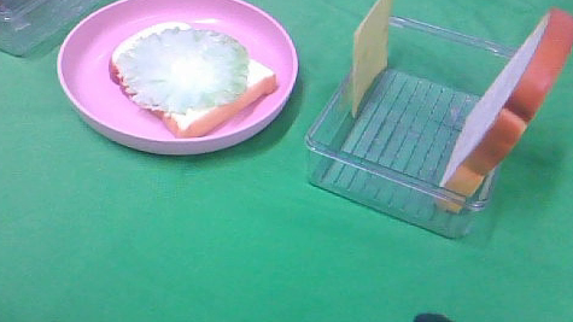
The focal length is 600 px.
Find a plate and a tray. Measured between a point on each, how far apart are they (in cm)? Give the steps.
Plate: pixel (98, 98), depth ≈ 51.6 cm
Tray: pixel (431, 56), depth ≈ 58.2 cm
Offset in the image plane ≈ 31.0 cm
Depth offset = 58.2 - 51.6 = 6.6 cm
Distance = √(offset in the image plane² + depth offset²) = √(31.0² + 6.6²) = 31.7 cm
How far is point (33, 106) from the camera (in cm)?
51.8
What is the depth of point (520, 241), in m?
0.440
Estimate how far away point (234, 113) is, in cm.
50.6
